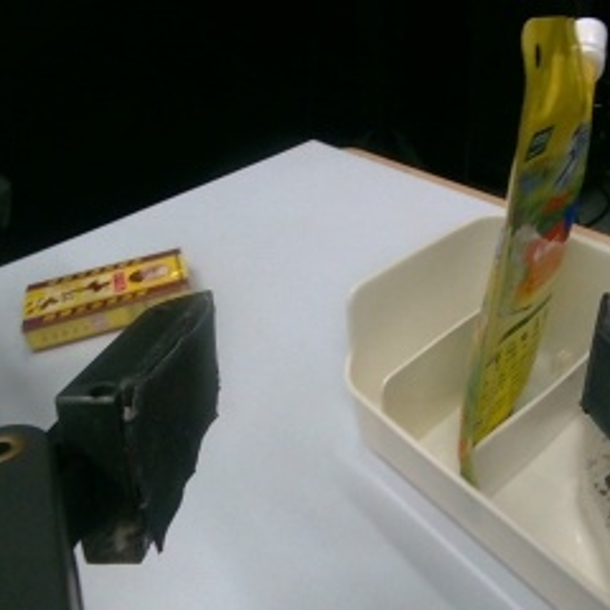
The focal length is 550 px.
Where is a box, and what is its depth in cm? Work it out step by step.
Location: (85, 303)
Edge pixels: (25, 320), (189, 275)
Span in the image = √((189 - 25)² + (320 - 275)²) = 170 px
Physical span ≈ 11.8 cm
Depth = focal length × physical span / span in the image = 550 × 11.8 / 170 = 38.2 cm
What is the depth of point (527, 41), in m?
0.157
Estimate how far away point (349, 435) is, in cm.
32.0
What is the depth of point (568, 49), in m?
0.177
